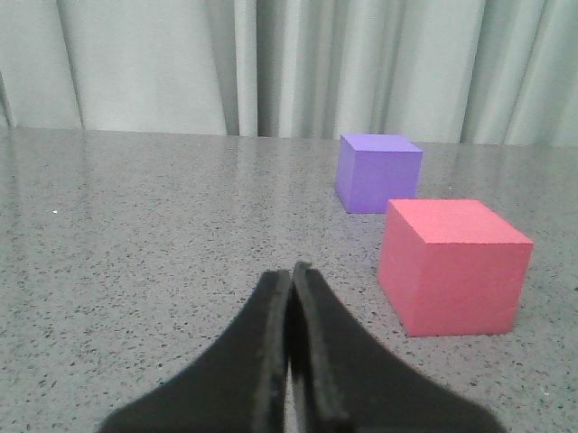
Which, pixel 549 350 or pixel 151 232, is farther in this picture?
pixel 151 232

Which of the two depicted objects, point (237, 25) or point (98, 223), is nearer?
point (98, 223)

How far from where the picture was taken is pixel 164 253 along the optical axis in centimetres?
31.8

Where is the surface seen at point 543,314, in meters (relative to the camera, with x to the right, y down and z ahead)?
(0.156, 0.072, 0.274)

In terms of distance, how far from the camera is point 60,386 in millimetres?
202

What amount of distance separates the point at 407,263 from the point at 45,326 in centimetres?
20.0

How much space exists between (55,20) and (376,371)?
64.1cm

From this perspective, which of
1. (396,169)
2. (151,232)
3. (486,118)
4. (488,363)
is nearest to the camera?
(488,363)

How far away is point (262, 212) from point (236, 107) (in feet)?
0.99

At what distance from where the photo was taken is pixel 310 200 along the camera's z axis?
1.396ft

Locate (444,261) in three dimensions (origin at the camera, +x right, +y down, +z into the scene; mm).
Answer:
(81, 34, 232)

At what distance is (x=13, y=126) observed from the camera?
613mm

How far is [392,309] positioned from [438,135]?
464 millimetres

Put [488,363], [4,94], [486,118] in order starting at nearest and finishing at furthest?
[488,363] < [4,94] < [486,118]

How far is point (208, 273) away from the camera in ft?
0.97

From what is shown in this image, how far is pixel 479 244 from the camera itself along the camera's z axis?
22.9 centimetres

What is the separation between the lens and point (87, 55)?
59.5 centimetres

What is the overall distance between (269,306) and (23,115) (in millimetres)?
638

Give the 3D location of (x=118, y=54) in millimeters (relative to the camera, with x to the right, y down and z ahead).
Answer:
(-229, -190, 597)

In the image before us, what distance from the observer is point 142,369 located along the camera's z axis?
21.5 centimetres

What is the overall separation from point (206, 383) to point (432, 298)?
0.648 ft

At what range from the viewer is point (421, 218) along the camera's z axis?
254 millimetres

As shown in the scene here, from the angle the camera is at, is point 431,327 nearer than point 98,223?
Yes
